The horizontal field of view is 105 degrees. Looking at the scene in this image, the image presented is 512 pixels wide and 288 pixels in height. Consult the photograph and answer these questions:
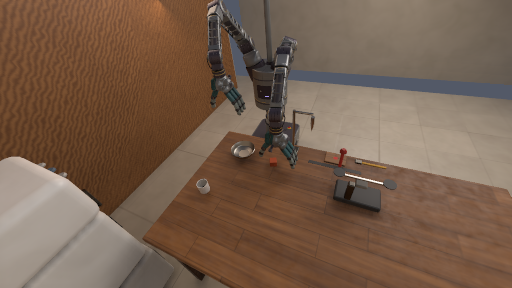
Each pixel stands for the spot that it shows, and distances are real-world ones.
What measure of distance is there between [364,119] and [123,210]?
11.110 feet

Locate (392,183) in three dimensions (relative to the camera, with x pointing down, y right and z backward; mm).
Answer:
(198, 685, -995)

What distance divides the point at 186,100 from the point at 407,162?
296.8 cm

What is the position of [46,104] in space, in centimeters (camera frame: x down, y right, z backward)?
(-30.8, -163.3, -154.5)

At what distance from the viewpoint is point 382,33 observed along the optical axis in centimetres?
346.5

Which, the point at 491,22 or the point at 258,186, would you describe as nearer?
the point at 258,186

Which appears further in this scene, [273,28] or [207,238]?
[273,28]

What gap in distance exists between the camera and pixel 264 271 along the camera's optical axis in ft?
3.039

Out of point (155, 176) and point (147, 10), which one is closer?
point (147, 10)

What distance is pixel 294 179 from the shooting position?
129.2 cm

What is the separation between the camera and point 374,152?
8.106 feet

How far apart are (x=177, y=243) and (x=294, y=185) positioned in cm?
74.5

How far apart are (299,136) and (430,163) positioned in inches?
59.90

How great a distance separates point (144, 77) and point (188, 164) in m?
1.162

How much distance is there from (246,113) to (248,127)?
1.320ft

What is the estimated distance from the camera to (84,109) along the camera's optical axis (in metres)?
1.778

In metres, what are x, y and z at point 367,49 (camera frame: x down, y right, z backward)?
(-1.768, 2.086, -3.708)

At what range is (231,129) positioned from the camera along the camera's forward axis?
312.4 centimetres

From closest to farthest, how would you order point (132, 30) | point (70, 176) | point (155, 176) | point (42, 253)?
point (42, 253)
point (70, 176)
point (132, 30)
point (155, 176)

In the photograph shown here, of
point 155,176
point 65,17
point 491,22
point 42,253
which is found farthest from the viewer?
point 491,22

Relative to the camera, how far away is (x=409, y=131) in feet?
8.791

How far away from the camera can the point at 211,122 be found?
10.905 feet

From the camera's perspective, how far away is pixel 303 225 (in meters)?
1.066
